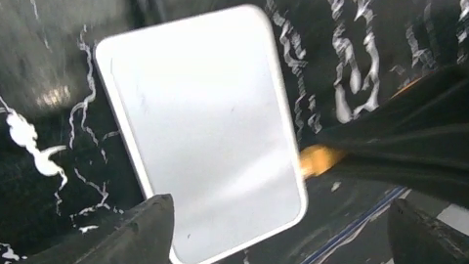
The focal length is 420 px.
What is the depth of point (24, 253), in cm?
17.6
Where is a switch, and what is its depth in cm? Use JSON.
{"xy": [201, 127], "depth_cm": 18.4}
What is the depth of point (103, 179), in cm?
18.8
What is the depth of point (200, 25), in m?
0.172
